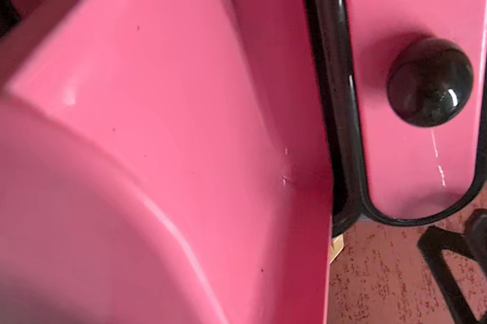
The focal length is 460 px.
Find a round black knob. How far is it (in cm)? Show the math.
Pixel: (432, 78)
Opposite edges: (400, 53), (459, 111)
Size in the image = √((459 - 400)² + (111 - 53)²) = 83 px
Actual size ≈ 2.9 cm
Distance from the camera = focal length × actual size / size in the image = 460 × 2.9 / 83 = 16.1 cm
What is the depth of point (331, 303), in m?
0.743
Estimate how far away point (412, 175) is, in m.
0.223
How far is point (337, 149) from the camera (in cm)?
22.3
